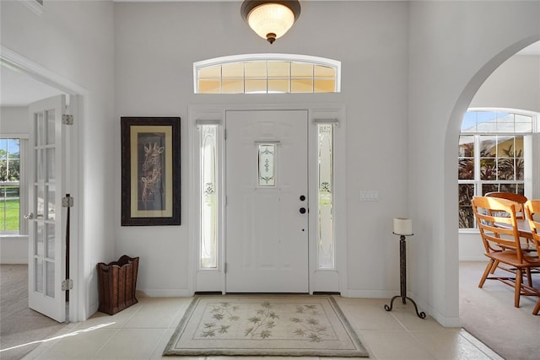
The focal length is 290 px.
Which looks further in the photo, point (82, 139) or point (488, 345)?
point (82, 139)

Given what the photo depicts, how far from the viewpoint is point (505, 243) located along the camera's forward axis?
315cm

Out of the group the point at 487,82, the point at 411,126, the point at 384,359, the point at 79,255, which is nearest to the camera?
the point at 384,359

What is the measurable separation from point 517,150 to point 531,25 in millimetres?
3969

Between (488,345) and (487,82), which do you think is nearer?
(488,345)

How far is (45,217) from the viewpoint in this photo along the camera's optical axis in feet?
9.20

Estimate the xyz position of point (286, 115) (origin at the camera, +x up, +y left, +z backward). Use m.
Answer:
(0.75, -0.19, -3.30)

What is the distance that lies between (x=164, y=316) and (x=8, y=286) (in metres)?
2.45

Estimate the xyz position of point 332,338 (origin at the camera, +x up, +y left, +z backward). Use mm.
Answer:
(-1328, -519, -2408)

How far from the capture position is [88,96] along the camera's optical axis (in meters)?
2.81

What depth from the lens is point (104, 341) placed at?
2371mm

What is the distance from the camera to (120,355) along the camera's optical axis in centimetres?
219

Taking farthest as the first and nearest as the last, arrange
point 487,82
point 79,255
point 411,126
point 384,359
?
point 487,82
point 411,126
point 79,255
point 384,359

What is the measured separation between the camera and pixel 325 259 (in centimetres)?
334

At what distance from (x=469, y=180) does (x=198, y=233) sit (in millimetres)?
4513

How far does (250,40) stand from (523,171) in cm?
487

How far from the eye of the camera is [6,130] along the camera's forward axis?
4.80 m

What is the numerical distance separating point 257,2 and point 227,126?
1318 mm

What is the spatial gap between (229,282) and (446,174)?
2506 mm

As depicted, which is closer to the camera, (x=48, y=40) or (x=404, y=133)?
(x=48, y=40)

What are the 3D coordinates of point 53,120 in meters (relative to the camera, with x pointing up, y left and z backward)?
(0.57, 2.07, -2.76)

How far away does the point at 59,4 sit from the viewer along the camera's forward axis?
243 cm

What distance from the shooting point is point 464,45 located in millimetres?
2369
